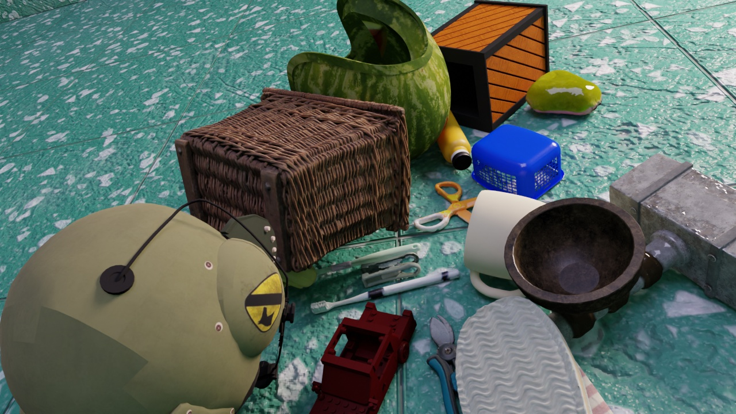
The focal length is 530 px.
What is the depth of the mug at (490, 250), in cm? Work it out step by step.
Edge pixels: (511, 193), (487, 296)
True size across the line of sight ≈ 11.9 cm
Apparent size = √((511 - 487)² + (296 - 193)²) = 106 px
Depth = focal length × true size / apparent size = 530 × 11.9 / 106 = 59.5 cm
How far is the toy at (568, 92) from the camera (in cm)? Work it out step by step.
Edge pixels: (527, 92), (601, 97)
True size across the line of sight ≈ 11.9 cm
Apparent size = √((601 - 527)² + (97 - 92)²) = 74 px
Depth = focal length × true size / apparent size = 530 × 11.9 / 74 = 85.2 cm
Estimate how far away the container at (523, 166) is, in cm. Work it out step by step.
Edge pixels: (471, 172), (563, 172)
True size across the line of sight ≈ 12.9 cm
Apparent size = 563 - 471 = 92 px
Depth = focal length × true size / apparent size = 530 × 12.9 / 92 = 74.3 cm
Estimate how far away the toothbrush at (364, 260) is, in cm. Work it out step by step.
Edge pixels: (317, 272), (421, 247)
True size across the line of sight ≈ 14.0 cm
Apparent size = √((421 - 317)² + (272 - 247)²) = 107 px
Depth = focal length × true size / apparent size = 530 × 14.0 / 107 = 69.3 cm
